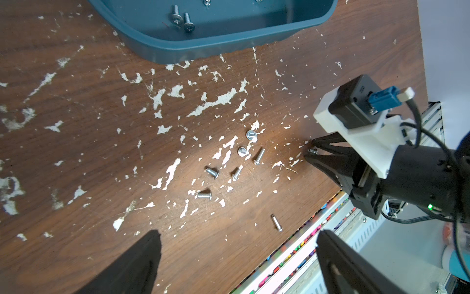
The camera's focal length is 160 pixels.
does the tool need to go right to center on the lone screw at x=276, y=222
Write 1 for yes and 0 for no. 1
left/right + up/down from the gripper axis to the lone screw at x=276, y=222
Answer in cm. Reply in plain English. In the end effector's frame, pointing the fingers straight at the lone screw at x=276, y=222 calls for a shift of 5.8 cm right and 11.5 cm down.
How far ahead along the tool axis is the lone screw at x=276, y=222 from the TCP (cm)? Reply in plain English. In the gripper's forward direction, the gap from the tips to the lone screw at x=276, y=222 measures 10.5 cm.
